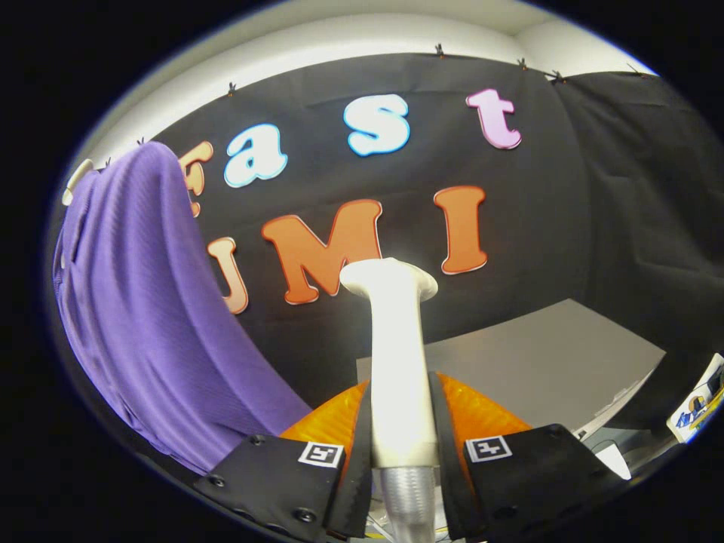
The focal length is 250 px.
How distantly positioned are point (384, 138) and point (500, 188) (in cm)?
42.1

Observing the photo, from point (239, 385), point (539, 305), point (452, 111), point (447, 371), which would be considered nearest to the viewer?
point (239, 385)

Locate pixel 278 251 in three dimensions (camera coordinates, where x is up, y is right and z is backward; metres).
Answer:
(0.073, -0.265, -0.749)

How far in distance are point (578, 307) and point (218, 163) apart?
3.862 ft

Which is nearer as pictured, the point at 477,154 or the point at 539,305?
the point at 477,154

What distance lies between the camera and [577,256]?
0.724 m

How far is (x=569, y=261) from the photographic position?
732mm

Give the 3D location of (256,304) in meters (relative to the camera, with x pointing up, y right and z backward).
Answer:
(-0.125, -0.372, -0.803)

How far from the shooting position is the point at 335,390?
34.77 inches

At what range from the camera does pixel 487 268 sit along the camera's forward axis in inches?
29.93

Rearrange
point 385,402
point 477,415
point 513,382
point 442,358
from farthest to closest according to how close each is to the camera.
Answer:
point 442,358 → point 513,382 → point 385,402 → point 477,415

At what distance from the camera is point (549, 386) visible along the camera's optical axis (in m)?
0.247

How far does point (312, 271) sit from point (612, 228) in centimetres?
116.4

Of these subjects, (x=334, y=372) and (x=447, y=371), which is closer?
(x=447, y=371)

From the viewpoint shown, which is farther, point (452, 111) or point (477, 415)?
point (452, 111)

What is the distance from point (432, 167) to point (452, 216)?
18.9 cm

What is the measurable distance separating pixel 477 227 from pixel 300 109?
2.450 ft

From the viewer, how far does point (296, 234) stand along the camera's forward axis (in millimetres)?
734

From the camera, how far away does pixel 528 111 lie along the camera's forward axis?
577 mm

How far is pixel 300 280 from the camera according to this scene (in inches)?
30.52

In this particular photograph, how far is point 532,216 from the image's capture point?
0.699 meters

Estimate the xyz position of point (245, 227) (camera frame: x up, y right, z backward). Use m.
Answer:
(0.164, -0.384, -0.731)

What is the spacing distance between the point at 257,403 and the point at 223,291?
78.6cm
